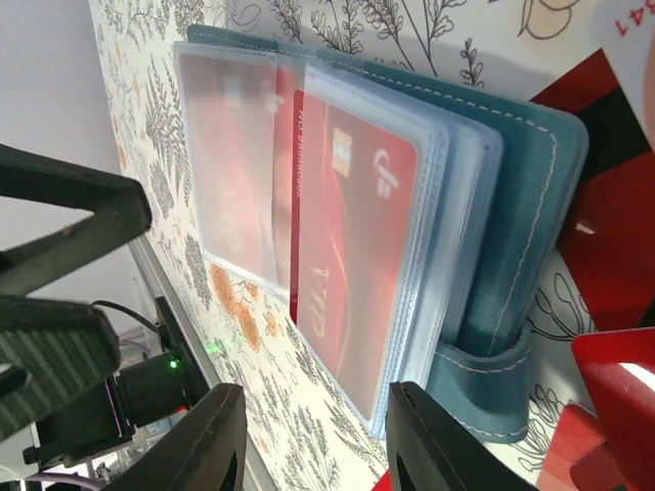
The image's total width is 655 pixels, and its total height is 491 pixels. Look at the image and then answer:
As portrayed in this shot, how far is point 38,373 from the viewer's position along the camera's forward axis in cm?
8.0

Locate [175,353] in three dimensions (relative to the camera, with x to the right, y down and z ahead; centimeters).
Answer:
(-15.7, 11.1, 44.5)

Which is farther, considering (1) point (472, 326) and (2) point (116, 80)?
(2) point (116, 80)

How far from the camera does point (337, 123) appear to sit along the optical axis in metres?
0.108

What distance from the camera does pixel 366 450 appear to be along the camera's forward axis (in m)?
0.173

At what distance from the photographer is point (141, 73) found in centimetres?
32.9

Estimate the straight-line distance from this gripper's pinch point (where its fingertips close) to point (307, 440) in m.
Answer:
0.149

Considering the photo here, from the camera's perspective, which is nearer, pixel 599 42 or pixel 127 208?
pixel 599 42

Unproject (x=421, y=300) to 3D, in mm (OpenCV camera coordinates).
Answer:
(20, 12, 97)

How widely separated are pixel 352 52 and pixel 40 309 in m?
0.097

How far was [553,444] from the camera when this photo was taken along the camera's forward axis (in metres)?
0.093

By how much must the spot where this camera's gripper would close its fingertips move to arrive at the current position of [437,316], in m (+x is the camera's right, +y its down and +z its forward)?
(0.025, -0.019, 0.001)

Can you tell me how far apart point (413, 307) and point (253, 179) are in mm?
87

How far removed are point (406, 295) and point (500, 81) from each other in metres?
0.047

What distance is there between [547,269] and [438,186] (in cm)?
2.6

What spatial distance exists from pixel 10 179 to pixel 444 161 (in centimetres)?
10.3

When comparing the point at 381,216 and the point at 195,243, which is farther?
the point at 195,243

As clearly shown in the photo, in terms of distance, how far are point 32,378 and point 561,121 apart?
0.344 ft

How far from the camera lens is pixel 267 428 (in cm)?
28.8

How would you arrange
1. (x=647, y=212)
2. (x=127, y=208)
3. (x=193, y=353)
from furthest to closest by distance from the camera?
(x=193, y=353)
(x=127, y=208)
(x=647, y=212)

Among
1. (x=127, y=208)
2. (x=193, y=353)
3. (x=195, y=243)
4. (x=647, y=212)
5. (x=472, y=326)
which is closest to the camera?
(x=647, y=212)

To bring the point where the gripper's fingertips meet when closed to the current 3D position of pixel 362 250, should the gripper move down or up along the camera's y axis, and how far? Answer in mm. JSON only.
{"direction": "up", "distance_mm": 34}

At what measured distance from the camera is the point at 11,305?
77 mm

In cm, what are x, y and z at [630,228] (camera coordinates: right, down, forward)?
(4.9, -0.3, 7.2)

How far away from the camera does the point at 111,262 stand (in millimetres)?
686

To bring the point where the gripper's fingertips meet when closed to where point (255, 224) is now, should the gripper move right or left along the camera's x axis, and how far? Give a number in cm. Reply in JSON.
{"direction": "left", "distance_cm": 2.7}

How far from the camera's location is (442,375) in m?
0.099
